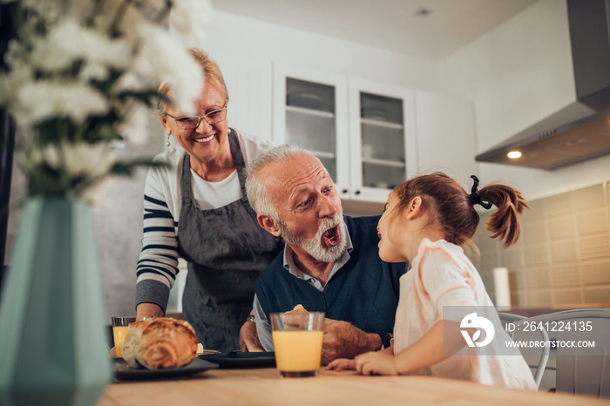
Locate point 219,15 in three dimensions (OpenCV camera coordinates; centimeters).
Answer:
(-62, -135, 350)

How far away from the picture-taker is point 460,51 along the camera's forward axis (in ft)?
13.3

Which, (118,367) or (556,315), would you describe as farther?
(556,315)

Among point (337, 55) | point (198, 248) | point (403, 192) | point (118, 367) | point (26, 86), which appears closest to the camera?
point (26, 86)

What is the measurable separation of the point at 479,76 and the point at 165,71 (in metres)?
3.90

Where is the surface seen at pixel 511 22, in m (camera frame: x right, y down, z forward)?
(1.53, -1.33, 3.59)

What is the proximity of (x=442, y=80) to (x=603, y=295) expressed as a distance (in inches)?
87.8

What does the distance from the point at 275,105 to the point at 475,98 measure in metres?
1.73

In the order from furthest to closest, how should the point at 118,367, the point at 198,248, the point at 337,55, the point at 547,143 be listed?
the point at 337,55 → the point at 547,143 → the point at 198,248 → the point at 118,367

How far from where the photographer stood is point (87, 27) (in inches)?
16.8

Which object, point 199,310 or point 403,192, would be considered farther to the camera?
point 199,310

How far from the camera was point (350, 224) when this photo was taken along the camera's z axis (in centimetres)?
157

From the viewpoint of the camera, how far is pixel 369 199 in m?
3.44

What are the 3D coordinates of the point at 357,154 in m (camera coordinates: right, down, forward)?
(0.38, -0.35, 3.49)

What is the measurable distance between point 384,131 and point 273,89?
934 mm

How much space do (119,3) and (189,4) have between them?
0.06 m

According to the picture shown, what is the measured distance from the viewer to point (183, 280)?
277 centimetres

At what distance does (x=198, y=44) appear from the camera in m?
3.21

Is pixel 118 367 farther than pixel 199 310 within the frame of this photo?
No

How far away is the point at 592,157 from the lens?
2.93 meters

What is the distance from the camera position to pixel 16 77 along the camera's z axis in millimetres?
407

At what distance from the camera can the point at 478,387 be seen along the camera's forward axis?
0.62 metres

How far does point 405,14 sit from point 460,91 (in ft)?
3.11
